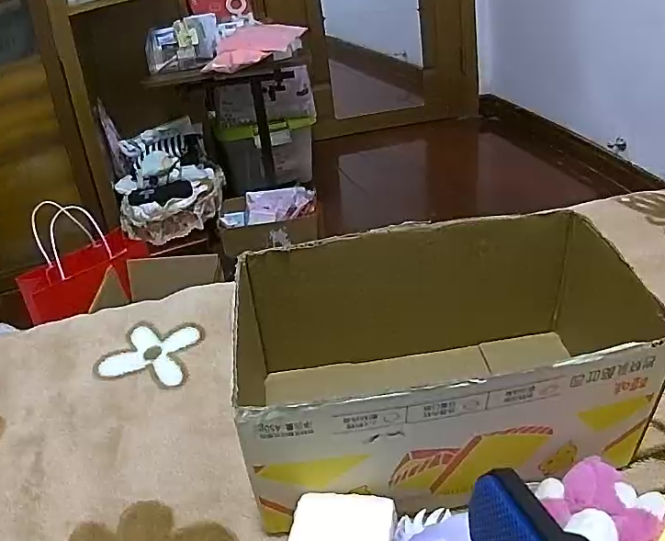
> What's the straight distance from pixel <208, 367> over to pixel <327, 207>? Use centimetres.
Estimated: 126.5 cm.
> depth from camera for pixel <327, 207>
Use centimetres.
Its depth is about 167.2 cm.
> From the camera, how far is pixel <259, 365>? Use centimetres.
It's about 38.1 cm away.
> What's the depth of pixel <380, 126> in this frame? Use centimetres.
Around 219.9 cm.
